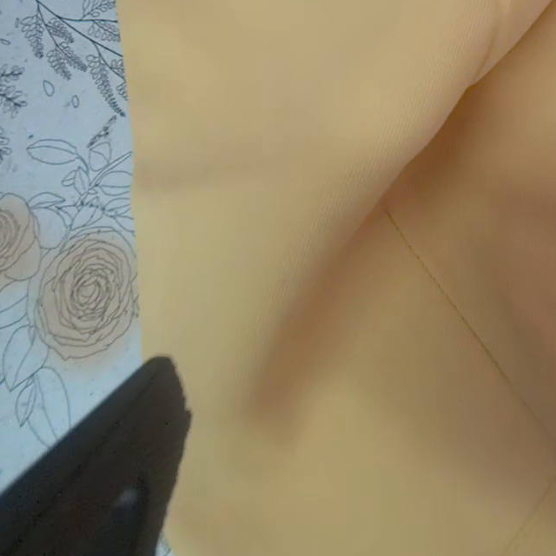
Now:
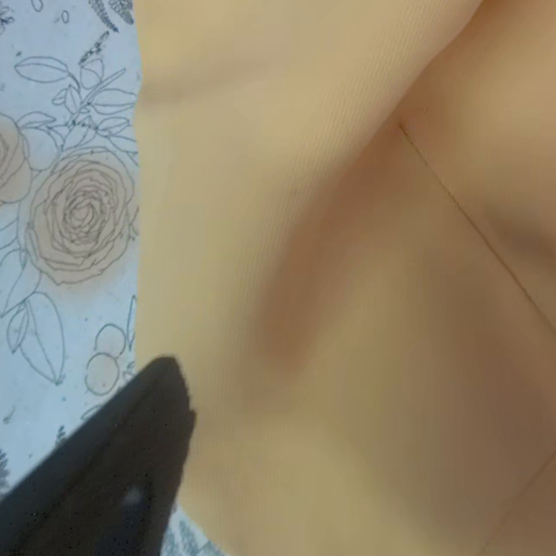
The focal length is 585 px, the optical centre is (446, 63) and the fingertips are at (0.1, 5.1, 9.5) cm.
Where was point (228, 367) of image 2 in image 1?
[224, 433]
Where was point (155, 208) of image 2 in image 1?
[156, 285]
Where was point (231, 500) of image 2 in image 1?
out of view
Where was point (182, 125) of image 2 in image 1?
[183, 209]
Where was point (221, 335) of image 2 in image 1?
[218, 402]
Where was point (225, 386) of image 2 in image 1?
[220, 449]
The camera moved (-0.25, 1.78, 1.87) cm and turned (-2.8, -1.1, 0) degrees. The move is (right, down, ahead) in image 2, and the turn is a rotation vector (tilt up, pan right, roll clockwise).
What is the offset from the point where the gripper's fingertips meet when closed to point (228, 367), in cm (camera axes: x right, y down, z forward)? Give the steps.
Match in image 1: (224, 433)
Lens distortion: small, but non-square pixels can throw off triangulation
Estimated depth ≈ 15.7 cm
Right of the camera ≈ -5.8 cm
Down from the camera ≈ 7.6 cm
Offset = (right, down, depth) - fingertips = (-5.8, 7.6, 15.7) - (0.1, 5.1, 9.5) = (-5.9, 2.5, 6.2) cm
If I closed now, would that point be between the fingertips? no
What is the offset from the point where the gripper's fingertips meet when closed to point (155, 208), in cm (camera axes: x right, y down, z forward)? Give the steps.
Match in image 1: (156, 285)
Lens distortion: small, but non-square pixels can throw off triangulation
Estimated depth ≈ 17.4 cm
Right of the camera ≈ -8.7 cm
Down from the camera ≈ 4.0 cm
Offset = (right, down, depth) - fingertips = (-8.7, 4.0, 17.4) - (0.1, 5.1, 9.5) = (-8.8, -1.1, 7.9) cm
If I closed now, would that point be between the fingertips? no
